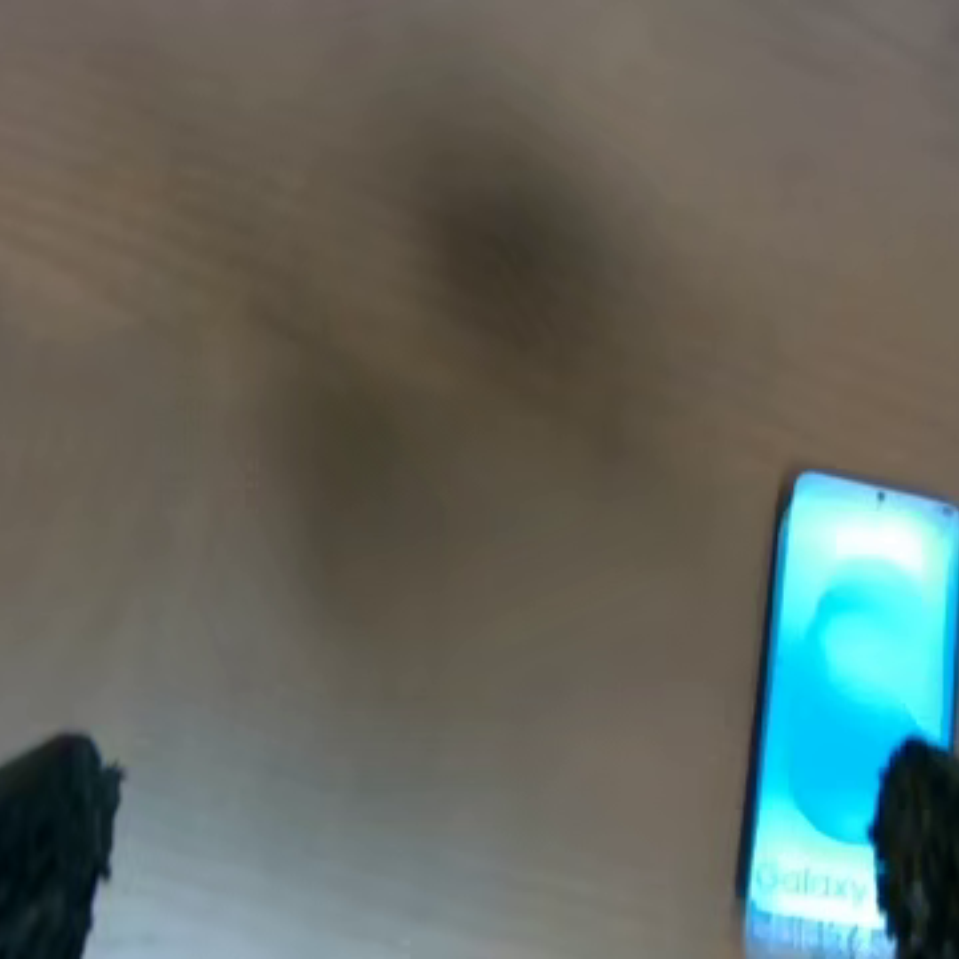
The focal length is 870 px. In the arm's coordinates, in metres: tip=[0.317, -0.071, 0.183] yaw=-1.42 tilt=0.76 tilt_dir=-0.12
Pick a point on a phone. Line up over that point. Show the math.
Phone: at (864, 595)
Going straight down, the gripper lands at: (345, 739)
Gap right in the image ≈ 0.182 m
Gap up in the image ≈ 0.052 m
Image right, in the arm's axes = (cos(yaw), sin(yaw)) = (cos(-1.42), sin(-1.42)) = (0.150, -0.989)
Image up, in the arm's axes = (-sin(yaw), cos(yaw)) = (0.989, 0.150)
Move = gap right · image right + gap up · image up = 0.182 · (0.150, -0.989) + 0.052 · (0.989, 0.150) = (0.079, -0.172) m
Goal = tip + move = (0.317, -0.071) + (0.079, -0.172) = (0.396, -0.243) m
Distance to move = √(0.079² + (-0.172)²) = 0.189 m
Lined up to begin with (within 0.02 m)? 0.189 ≥ 0.02, so no
